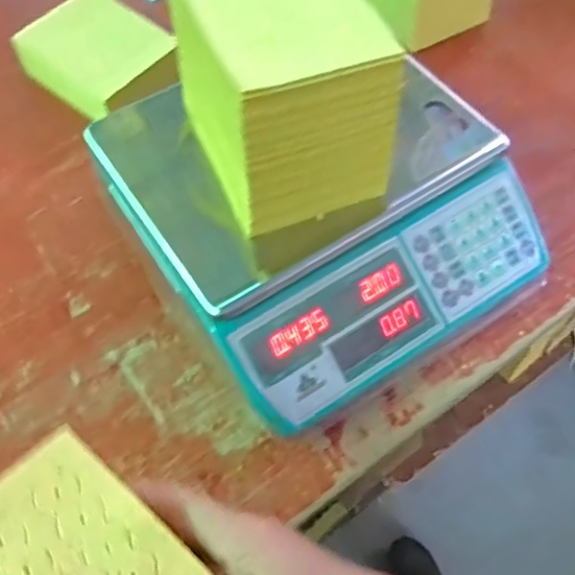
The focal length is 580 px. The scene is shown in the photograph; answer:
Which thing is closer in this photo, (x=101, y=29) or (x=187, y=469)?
(x=187, y=469)

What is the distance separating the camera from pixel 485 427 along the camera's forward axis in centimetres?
138.6

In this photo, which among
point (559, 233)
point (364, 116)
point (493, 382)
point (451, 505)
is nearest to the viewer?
point (364, 116)

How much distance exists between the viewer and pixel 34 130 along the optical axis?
63.7cm

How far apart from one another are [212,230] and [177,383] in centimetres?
13.5

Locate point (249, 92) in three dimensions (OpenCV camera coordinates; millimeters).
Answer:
(-23, -121, 362)

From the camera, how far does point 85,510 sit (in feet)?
0.927

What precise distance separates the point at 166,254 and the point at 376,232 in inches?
6.57

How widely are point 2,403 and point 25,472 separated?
232 mm

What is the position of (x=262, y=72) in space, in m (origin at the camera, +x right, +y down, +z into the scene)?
(-0.016, -0.136, 0.370)

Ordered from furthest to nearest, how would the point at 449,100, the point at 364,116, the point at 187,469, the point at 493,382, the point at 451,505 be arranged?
1. the point at 451,505
2. the point at 493,382
3. the point at 449,100
4. the point at 187,469
5. the point at 364,116

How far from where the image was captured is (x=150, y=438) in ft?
1.563

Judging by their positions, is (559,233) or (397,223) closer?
(397,223)

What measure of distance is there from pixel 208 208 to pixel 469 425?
27.68 inches

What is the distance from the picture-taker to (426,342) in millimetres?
481

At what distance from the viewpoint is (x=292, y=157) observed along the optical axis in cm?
41.1

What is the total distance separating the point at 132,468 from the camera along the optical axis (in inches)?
18.28

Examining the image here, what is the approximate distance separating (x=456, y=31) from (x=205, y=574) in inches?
25.38

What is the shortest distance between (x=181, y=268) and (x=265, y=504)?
0.193m

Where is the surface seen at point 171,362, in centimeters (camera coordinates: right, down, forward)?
(-10.2, 6.6, 50.7)

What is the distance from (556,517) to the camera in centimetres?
130.4

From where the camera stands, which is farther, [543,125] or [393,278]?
[543,125]

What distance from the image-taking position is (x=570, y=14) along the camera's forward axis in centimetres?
73.2
